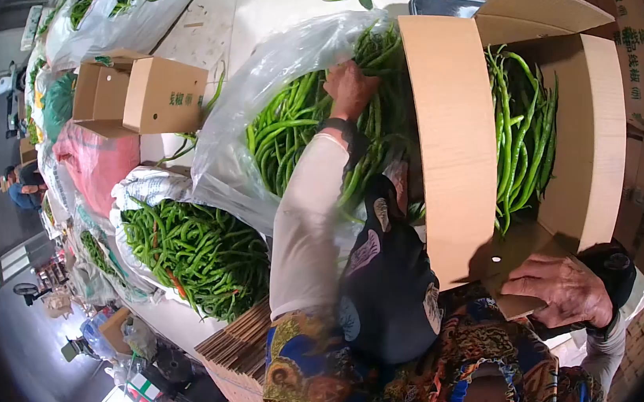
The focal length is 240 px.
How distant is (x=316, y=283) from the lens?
235 mm

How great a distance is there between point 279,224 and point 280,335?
0.444 ft

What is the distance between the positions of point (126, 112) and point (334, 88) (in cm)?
53.4

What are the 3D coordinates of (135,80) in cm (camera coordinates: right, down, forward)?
(-47.2, -28.5, 41.2)

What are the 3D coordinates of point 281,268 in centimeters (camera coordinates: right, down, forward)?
(-4.5, 7.5, 25.8)

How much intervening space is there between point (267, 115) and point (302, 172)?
12.17 inches

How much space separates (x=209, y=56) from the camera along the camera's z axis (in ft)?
1.94

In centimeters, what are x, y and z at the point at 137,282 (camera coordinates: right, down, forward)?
(-83.4, 39.4, 81.7)

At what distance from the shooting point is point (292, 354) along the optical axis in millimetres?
188

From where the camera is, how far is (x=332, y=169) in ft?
1.06

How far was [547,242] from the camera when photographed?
27.8 centimetres

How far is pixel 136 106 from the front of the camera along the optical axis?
1.399 feet

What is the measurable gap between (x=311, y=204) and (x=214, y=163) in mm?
445

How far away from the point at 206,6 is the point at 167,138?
48.9 cm

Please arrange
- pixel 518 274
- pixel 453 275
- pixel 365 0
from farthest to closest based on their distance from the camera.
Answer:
pixel 365 0
pixel 453 275
pixel 518 274

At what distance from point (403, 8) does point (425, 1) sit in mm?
111

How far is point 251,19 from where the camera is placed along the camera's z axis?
0.51 m

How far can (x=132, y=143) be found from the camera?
2.259 feet

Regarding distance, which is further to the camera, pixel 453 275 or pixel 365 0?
pixel 365 0

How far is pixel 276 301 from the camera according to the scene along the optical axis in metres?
0.24

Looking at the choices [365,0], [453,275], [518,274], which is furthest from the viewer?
[365,0]

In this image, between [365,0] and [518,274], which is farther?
[365,0]
